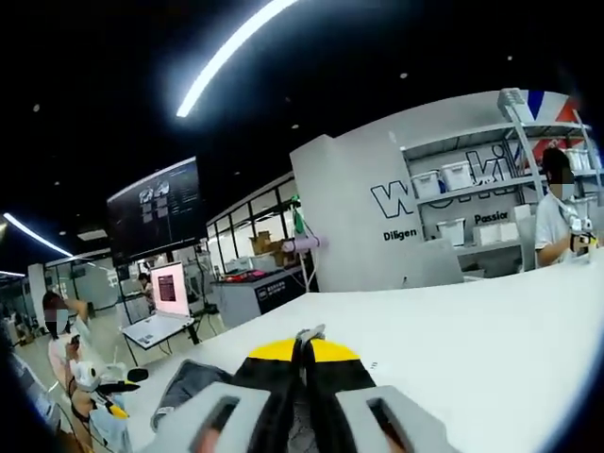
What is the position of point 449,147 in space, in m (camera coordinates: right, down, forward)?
(1.634, -1.058, 1.595)

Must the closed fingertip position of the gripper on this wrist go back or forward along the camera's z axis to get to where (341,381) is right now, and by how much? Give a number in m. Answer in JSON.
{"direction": "back", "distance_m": 0.063}

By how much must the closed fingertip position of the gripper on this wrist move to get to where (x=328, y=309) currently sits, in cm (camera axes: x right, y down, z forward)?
(10.8, 25.9, 76.9)

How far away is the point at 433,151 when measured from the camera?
171.1 cm

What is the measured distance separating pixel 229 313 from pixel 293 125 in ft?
9.00

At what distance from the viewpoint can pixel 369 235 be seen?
2552 millimetres

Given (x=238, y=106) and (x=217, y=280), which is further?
(x=217, y=280)

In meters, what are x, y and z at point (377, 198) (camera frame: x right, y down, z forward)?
(0.953, -0.565, 2.422)

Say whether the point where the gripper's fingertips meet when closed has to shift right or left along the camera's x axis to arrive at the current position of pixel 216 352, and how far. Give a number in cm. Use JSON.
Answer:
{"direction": "left", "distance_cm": 33.4}

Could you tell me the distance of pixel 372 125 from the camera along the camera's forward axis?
2256 mm

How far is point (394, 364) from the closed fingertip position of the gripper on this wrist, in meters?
0.41

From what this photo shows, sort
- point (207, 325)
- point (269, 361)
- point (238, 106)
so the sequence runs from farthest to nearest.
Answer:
point (207, 325), point (238, 106), point (269, 361)

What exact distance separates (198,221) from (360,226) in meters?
2.25

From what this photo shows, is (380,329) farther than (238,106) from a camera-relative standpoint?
No

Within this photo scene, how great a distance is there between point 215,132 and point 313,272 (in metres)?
2.38

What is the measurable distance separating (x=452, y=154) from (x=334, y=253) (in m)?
2.06

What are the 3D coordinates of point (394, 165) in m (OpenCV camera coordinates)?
(1.150, -0.974, 2.215)

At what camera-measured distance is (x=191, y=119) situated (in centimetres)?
169.5

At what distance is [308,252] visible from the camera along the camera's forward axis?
2936mm

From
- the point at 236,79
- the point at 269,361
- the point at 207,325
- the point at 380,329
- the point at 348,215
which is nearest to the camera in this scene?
the point at 269,361

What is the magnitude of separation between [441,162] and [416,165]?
1.062ft

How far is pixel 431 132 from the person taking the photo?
1.80m

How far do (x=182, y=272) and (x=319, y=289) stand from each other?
2.44m

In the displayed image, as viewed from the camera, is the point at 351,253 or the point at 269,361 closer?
the point at 269,361

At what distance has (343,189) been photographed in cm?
250.0

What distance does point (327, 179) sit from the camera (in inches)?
102.89

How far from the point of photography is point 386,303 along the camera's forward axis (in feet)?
2.58
